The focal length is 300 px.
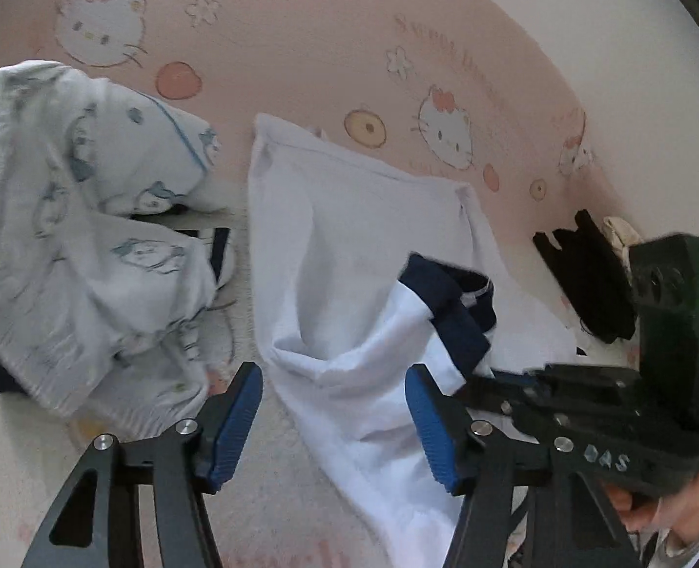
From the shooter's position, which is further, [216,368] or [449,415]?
[216,368]

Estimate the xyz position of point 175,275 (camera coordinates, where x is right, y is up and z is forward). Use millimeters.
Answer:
(-88, 4, 135)

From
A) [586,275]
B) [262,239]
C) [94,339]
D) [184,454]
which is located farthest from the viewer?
[586,275]

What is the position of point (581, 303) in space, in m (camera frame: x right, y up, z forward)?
(0.471, -0.039, 0.474)

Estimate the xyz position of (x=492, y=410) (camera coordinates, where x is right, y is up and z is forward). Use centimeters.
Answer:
(8.0, -7.0, 14.3)

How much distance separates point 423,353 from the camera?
0.141m

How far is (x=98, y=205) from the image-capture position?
0.395ft

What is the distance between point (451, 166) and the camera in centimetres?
45.8

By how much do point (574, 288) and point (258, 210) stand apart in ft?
1.959

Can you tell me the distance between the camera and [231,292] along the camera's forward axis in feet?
0.571

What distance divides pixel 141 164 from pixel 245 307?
109 mm

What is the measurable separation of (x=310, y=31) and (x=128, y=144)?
335mm

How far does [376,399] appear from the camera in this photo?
0.146m

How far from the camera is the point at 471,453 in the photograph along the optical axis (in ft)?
0.220

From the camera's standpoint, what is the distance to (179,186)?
160 mm

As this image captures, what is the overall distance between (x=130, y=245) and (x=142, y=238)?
0.039 feet

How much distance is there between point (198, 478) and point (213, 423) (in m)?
0.020

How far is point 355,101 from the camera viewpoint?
36.3cm

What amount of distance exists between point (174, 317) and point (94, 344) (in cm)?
4.4

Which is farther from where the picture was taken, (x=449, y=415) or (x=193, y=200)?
(x=193, y=200)

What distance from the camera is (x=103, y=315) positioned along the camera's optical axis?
0.094 m

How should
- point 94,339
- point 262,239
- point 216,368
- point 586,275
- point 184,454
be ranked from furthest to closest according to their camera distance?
point 586,275 → point 262,239 → point 216,368 → point 94,339 → point 184,454

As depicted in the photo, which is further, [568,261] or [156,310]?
[568,261]
